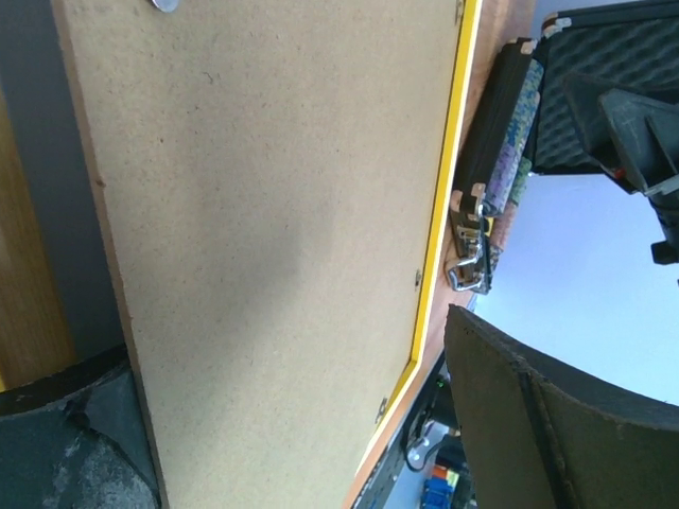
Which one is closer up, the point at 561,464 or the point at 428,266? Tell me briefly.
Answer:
Looks like the point at 561,464.
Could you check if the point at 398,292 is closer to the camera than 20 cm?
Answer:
no
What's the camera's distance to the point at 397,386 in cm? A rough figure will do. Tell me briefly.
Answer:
Approximately 43 cm.
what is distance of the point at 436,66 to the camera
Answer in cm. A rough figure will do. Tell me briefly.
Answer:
Approximately 29 cm.
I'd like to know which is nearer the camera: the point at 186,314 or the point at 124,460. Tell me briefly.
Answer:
The point at 124,460 is nearer the lens.
